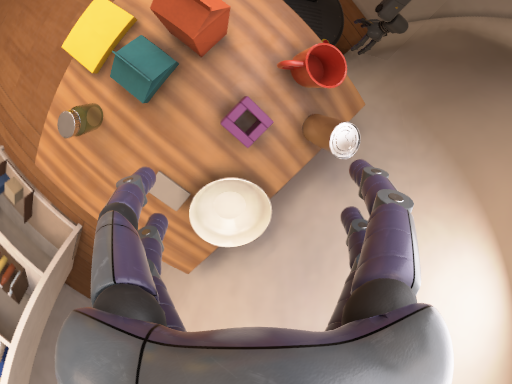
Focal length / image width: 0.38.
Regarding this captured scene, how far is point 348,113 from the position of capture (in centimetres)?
40.1

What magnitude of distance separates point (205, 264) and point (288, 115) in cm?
58.5

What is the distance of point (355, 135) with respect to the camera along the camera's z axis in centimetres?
30.4

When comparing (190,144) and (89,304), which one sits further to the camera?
(89,304)

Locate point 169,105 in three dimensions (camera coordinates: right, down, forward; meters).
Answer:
(-0.170, -0.170, 0.331)

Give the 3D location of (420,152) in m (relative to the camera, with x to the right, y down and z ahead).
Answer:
(0.341, -0.082, 0.296)

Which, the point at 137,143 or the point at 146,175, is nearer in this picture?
the point at 146,175

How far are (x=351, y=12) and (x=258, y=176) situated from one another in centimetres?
143.6

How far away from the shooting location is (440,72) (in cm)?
31.3

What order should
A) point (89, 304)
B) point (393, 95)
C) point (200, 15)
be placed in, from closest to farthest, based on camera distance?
1. point (200, 15)
2. point (393, 95)
3. point (89, 304)

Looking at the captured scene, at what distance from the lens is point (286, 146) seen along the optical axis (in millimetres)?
416

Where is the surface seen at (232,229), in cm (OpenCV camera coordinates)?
(-5.8, 9.3, 47.4)

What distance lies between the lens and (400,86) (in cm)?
43.4

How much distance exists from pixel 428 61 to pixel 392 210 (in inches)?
30.20

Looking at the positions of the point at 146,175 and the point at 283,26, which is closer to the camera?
the point at 146,175

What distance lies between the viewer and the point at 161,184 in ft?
1.298

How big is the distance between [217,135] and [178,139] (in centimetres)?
8.2

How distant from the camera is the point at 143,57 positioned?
0.236m

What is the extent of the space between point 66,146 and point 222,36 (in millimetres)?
438

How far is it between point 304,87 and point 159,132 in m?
0.315

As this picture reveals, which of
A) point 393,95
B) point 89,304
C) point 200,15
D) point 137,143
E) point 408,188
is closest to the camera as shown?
point 200,15

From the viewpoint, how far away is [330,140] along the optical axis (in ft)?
0.975

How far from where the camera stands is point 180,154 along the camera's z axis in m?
0.382
